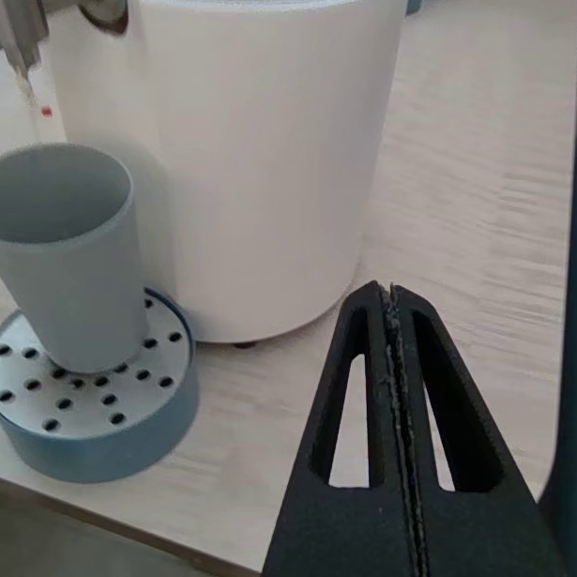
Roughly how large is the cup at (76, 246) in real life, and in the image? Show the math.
True size ≈ 12.2 cm
Edge pixels: (18, 149), (138, 349)
Size in the image = √((138 − 18)² + (349 − 149)²) = 233 px
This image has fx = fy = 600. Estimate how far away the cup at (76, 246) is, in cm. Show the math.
Distance from the camera = focal length × true size ÷ size in the image = 600 × 12.2 ÷ 233 = 31.4 cm
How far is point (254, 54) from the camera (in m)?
0.266
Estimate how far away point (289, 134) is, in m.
0.303
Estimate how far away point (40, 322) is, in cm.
30.8
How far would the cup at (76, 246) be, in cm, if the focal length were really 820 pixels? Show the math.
Distance from the camera = focal length × true size ÷ size in the image = 820 × 12.2 ÷ 233 = 42.9 cm
